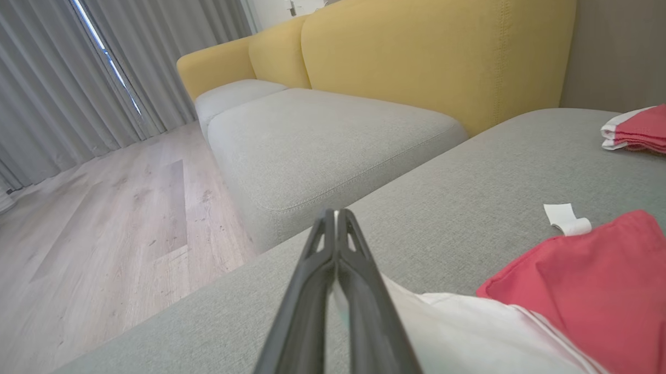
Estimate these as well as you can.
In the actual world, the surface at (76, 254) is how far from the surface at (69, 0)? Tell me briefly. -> Best guess: 102.5 inches.
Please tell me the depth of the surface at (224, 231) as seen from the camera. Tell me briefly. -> It's 42.2 inches away.
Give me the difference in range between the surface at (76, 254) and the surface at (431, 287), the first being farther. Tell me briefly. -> Around 37.6 inches, I think.
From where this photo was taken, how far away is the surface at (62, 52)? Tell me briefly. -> Estimated at 94.7 inches.
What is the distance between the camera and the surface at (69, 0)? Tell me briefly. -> Around 90.8 inches.
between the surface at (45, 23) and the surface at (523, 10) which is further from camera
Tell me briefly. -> Looks like the surface at (45, 23).
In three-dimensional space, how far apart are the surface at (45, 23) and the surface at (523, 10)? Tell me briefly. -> The distance is about 143.6 inches.
